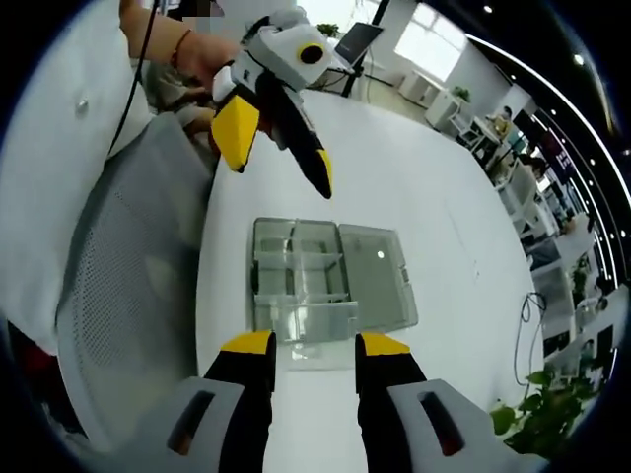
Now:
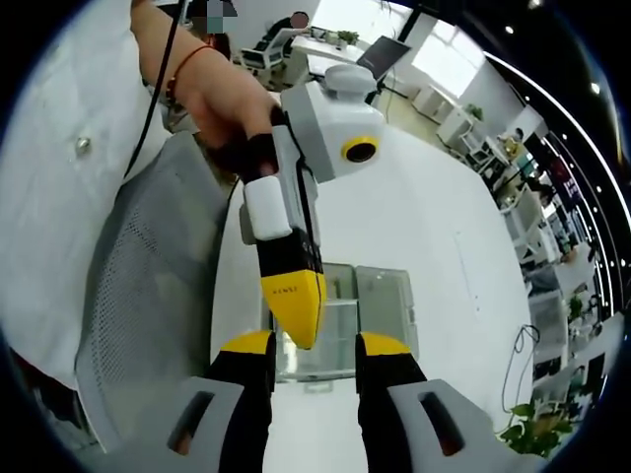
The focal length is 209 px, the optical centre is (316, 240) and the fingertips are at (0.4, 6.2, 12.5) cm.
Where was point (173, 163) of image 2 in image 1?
[157, 139]
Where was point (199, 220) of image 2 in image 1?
[183, 196]
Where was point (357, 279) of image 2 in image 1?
[341, 237]
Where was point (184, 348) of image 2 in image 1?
[169, 323]
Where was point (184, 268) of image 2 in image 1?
[169, 243]
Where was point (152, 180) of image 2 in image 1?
[138, 152]
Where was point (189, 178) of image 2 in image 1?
[173, 156]
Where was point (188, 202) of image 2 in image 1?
[172, 179]
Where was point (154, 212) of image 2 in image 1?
[140, 184]
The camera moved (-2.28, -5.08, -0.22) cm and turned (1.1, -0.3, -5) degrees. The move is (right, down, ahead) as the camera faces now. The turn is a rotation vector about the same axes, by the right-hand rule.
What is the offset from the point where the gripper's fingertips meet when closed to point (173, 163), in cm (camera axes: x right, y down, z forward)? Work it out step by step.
In image 1: (157, 139)
Lens distortion: too large to triangulate
Depth ~ 20.0 cm
Right of the camera ~ -17.7 cm
Down from the camera ~ -9.6 cm
Offset = (right, down, depth) - fingertips = (-17.7, -9.6, 20.0) - (0.4, 6.2, 12.5) = (-18.1, -15.8, 7.5) cm
Between the fingers? no
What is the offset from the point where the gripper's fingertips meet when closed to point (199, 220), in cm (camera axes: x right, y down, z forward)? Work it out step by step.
In image 1: (183, 196)
Lens distortion: too large to triangulate
Depth ~ 27.3 cm
Right of the camera ~ -17.2 cm
Down from the camera ~ -3.1 cm
Offset = (right, down, depth) - fingertips = (-17.2, -3.1, 27.3) - (0.4, 6.2, 12.5) = (-17.6, -9.3, 14.8) cm
Between the fingers? no
